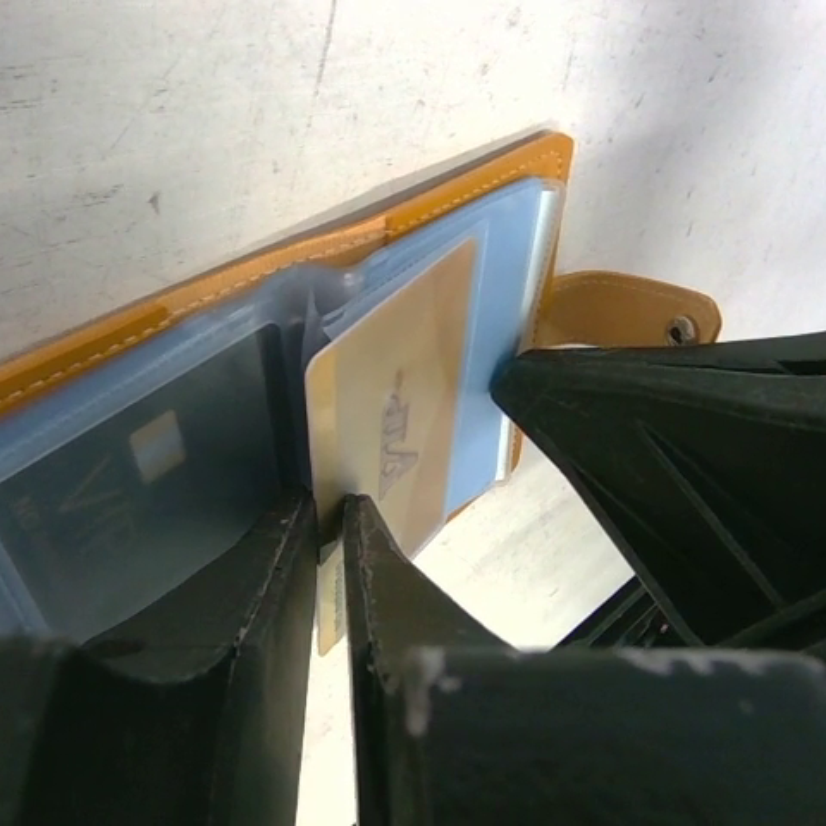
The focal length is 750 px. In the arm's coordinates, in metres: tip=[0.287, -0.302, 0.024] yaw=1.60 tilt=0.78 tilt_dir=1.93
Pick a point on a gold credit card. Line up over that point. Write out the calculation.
Gold credit card: pixel (401, 394)
Where the gripper would land: (282, 471)
Offset right in the picture ≈ 0.022 m
Offset up in the picture ≈ 0.015 m
Picture right, in the arm's axes = (cos(yaw), sin(yaw)) = (cos(1.60), sin(1.60)) = (-0.029, 1.000)
Picture up, in the arm's axes = (-sin(yaw), cos(yaw)) = (-1.000, -0.029)
Move = offset right × picture right + offset up × picture up = 0.022 × (-0.029, 1.000) + 0.015 × (-1.000, -0.029) = (-0.016, 0.022) m
Goal = tip + move = (0.287, -0.302) + (-0.016, 0.022) = (0.271, -0.280) m
Length of the move = √((-0.016)² + 0.022²) = 0.027 m
Lined up before the move (within 0.02 m)? 0.027 ≥ 0.02, so no
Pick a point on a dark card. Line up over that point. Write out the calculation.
Dark card: pixel (109, 480)
Where the gripper would land: (282, 471)
Offset right in the picture ≈ -0.038 m
Offset up in the picture ≈ 0.026 m
Picture right, in the arm's axes = (cos(yaw), sin(yaw)) = (cos(1.60), sin(1.60)) = (-0.029, 1.000)
Picture up, in the arm's axes = (-sin(yaw), cos(yaw)) = (-1.000, -0.029)
Move = offset right × picture right + offset up × picture up = -0.038 × (-0.029, 1.000) + 0.026 × (-1.000, -0.029) = (-0.025, -0.039) m
Goal = tip + move = (0.287, -0.302) + (-0.025, -0.039) = (0.262, -0.341) m
Length of the move = √((-0.025)² + (-0.039)²) = 0.046 m
Lined up before the move (within 0.02 m)? 0.046 ≥ 0.02, so no
